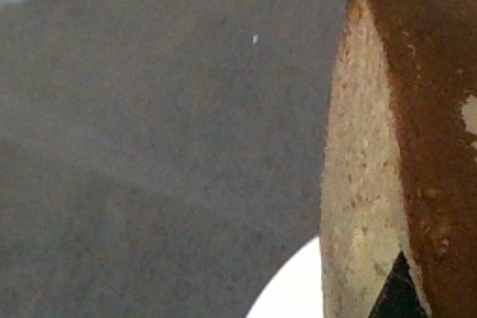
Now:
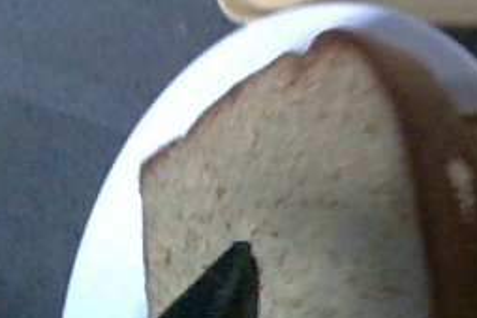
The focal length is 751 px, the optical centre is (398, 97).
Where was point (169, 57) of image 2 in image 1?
[287, 215]
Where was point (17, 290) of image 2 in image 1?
out of view
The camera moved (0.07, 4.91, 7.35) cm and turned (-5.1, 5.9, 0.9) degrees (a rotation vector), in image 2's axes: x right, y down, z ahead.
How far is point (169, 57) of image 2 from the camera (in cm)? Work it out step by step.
In image 1: (287, 215)
Lens distortion: small
With the camera's turn undone = (287, 215) rotated by (5.1, -5.9, -0.9) degrees = (209, 151)
Parallax in y = 151 − 57 = 94 px
Pixels from centre = 151 − 97 = 54 px
Depth = (focal length × move down − pixels from centre × move ahead) / parallax = (751 × 4.91 − 54 × 7.35) / 94 = (3687.41 − 396.9) / 94 = 3290.51 / 94 = 35.0 cm
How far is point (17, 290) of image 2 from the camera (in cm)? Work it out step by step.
In image 1: out of view, so can't triangulate
Estimated depth ≈ 37.0 cm
